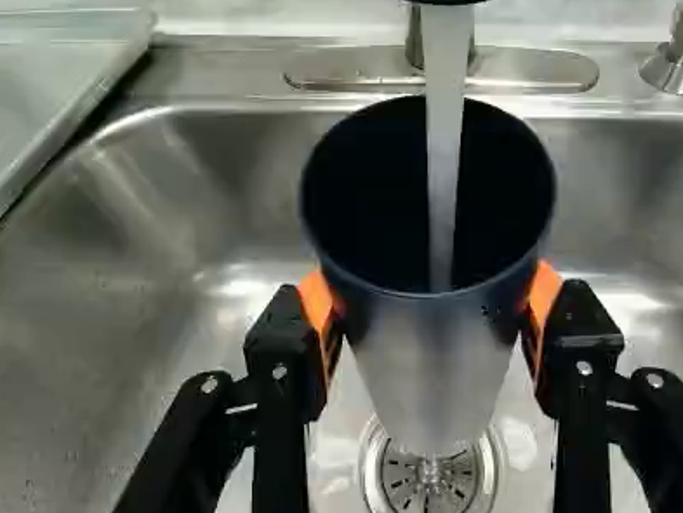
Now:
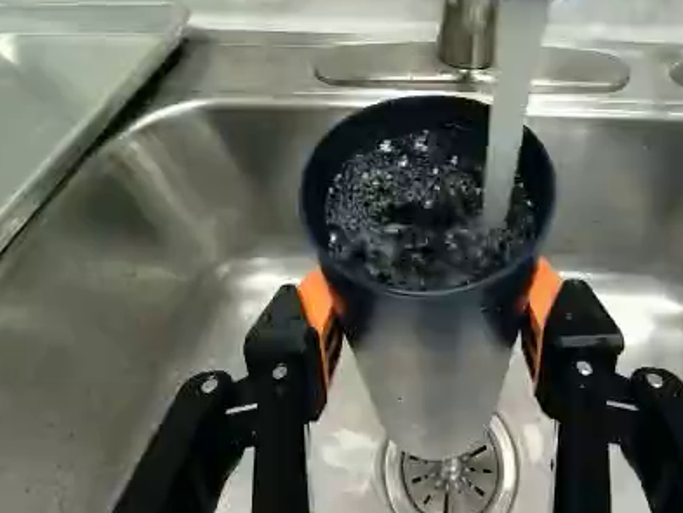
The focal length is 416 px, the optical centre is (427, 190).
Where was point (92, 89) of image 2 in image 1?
[58, 96]
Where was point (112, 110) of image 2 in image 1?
[77, 116]
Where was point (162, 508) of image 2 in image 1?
on the gripper
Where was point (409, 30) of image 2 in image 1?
[379, 33]
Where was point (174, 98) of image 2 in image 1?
[142, 104]
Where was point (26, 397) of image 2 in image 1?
out of view
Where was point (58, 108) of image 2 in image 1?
[23, 116]
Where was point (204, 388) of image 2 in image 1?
on the gripper
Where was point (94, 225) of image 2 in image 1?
[60, 236]
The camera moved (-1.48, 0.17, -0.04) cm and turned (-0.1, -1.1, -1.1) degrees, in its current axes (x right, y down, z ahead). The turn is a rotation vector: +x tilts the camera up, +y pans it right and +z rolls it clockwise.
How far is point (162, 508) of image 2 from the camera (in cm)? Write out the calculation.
Same point in image 1: it moves with the camera, so can't triangulate
Depth: about 8.8 cm
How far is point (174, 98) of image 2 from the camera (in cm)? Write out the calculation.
Same point in image 1: (142, 104)
Lens distortion: small
With the camera's turn undone = (142, 104) rotated by (0.1, 1.1, 1.1) degrees = (155, 99)
Shift in x = 155 - 174 = -19 px
Pixels from centre = 155 - 427 = -272 px
Depth = (focal length * move right - pixels from centre * move ahead) / shift = (416 * (-1.48) - (-272) * (-0.04)) / (-19) = (-615.68 - 10.88) / (-19) = -626.56 / (-19) = 33.0 cm
